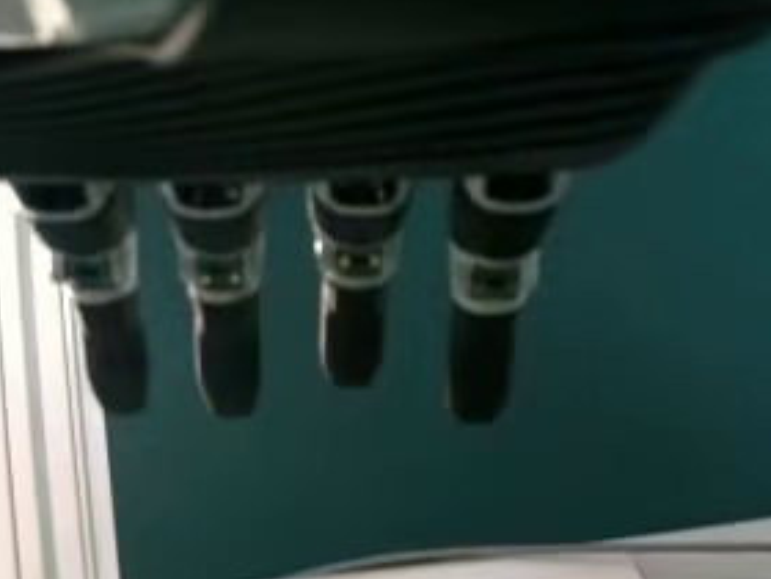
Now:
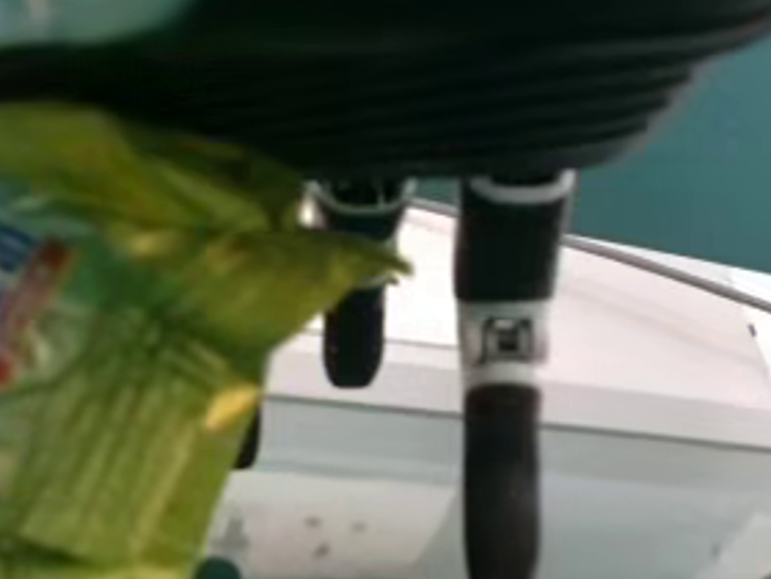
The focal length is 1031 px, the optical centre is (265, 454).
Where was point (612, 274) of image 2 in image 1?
[768, 560]
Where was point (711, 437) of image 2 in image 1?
out of view
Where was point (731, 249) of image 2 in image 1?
out of view
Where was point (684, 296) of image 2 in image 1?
out of view
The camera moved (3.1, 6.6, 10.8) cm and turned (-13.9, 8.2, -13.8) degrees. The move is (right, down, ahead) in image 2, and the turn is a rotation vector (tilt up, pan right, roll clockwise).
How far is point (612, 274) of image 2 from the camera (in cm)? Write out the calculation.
Same point in image 1: (768, 560)
Lens distortion: too large to triangulate
Depth ≈ 49.9 cm
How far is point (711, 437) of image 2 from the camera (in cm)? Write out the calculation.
Same point in image 1: out of view, so can't triangulate
Depth ≈ 46.3 cm
